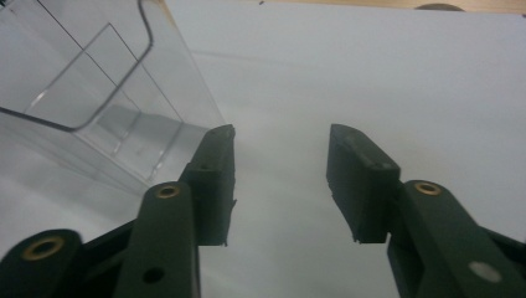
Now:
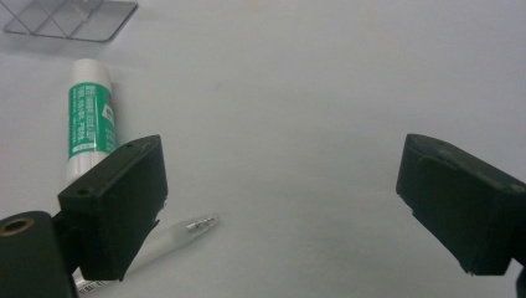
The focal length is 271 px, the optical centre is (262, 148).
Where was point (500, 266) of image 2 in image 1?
on the gripper
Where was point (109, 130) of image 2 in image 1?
out of view
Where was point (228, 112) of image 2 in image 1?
out of view
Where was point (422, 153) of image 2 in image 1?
on the gripper
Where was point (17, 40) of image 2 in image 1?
[74, 179]
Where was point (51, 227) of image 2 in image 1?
on the gripper
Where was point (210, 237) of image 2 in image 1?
out of view
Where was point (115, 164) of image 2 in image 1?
on the gripper
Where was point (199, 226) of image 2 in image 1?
out of view
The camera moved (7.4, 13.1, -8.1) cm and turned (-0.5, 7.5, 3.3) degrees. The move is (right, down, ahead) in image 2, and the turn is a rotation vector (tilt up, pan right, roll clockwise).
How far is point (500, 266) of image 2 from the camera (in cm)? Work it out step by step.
Same point in image 1: it moves with the camera, so can't triangulate
Depth ≈ 6.5 cm
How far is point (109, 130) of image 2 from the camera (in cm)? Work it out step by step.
Same point in image 1: out of view, so can't triangulate
Depth ≈ 16.6 cm
